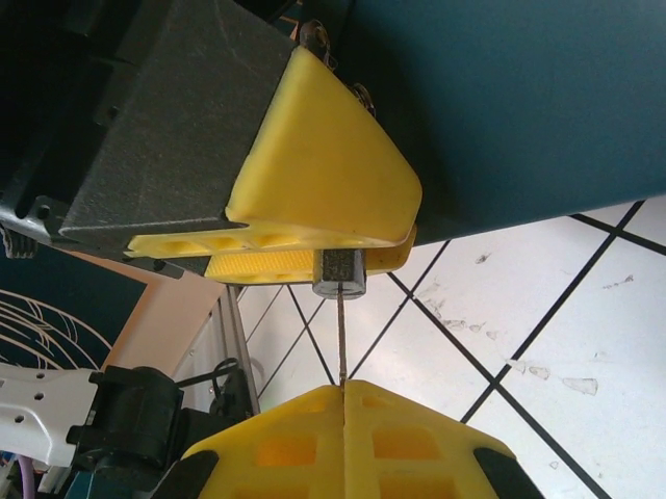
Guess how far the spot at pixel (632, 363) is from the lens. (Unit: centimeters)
It's roughly 17.6 cm from the lens.
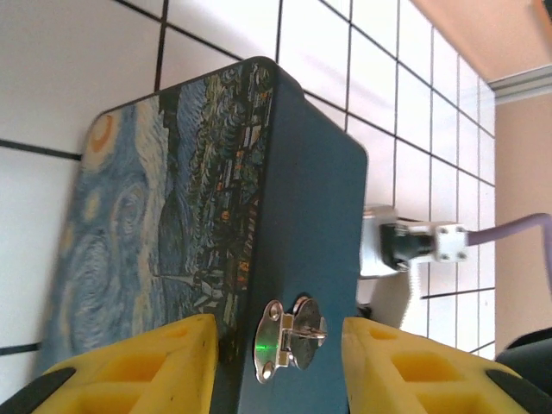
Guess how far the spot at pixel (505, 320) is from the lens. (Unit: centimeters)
It's roughly 67.2 cm from the lens.
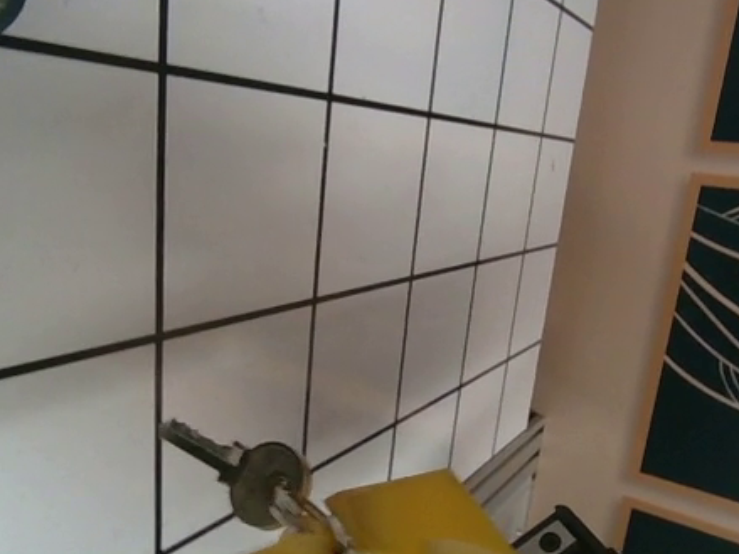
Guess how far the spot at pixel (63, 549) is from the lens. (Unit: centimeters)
It's roughly 23.7 cm from the lens.
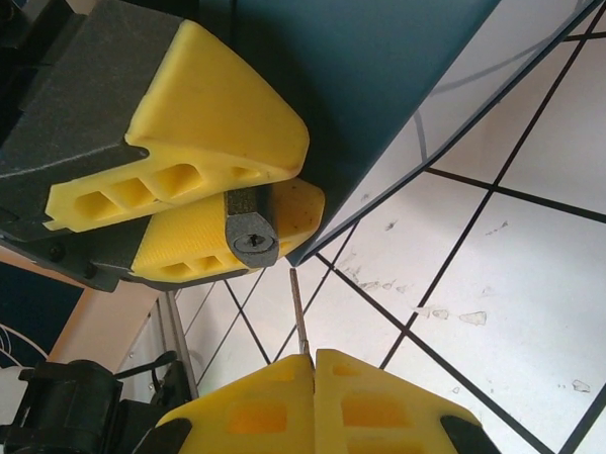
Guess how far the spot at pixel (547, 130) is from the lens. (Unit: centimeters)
It's roughly 22.0 cm from the lens.
